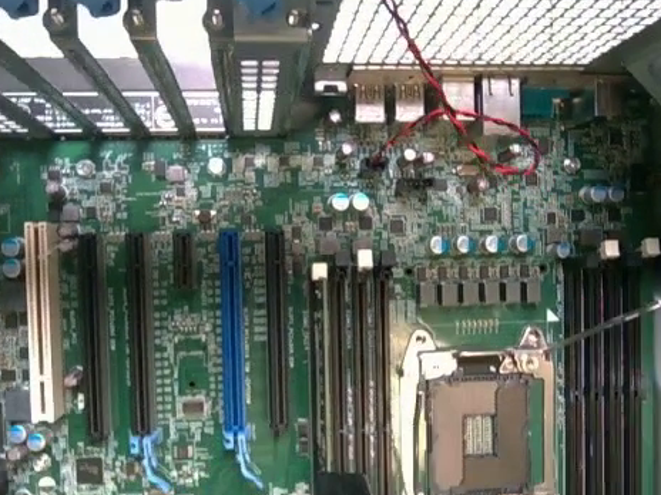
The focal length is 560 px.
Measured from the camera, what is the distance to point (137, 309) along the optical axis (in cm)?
24.2

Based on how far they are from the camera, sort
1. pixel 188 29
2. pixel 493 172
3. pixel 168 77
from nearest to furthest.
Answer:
pixel 188 29
pixel 168 77
pixel 493 172

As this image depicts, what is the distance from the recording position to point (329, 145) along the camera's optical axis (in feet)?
0.878

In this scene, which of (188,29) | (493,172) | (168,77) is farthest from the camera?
(493,172)

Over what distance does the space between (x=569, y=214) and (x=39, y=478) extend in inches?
11.07

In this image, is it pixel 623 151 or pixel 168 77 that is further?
pixel 623 151

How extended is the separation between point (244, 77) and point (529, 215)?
163 millimetres

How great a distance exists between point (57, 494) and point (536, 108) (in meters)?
0.286

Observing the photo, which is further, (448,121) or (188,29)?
(448,121)

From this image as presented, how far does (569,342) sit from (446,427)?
6.9 cm

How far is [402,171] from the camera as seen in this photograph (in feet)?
0.891

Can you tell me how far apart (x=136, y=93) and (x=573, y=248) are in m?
0.214

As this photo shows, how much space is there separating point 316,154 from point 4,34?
14.4 centimetres

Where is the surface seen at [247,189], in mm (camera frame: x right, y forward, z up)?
(-39, 261, 27)

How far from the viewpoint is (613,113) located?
0.261 metres

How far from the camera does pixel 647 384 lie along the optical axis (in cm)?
28.4

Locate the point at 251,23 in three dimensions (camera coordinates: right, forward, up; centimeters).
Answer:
(-2.1, 15.3, 6.0)

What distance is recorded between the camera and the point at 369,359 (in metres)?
0.266

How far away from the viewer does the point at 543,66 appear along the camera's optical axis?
244 millimetres

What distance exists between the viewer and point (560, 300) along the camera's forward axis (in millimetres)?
280

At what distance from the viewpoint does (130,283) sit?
0.804 ft

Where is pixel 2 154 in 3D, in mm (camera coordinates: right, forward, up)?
(-148, 246, 42)
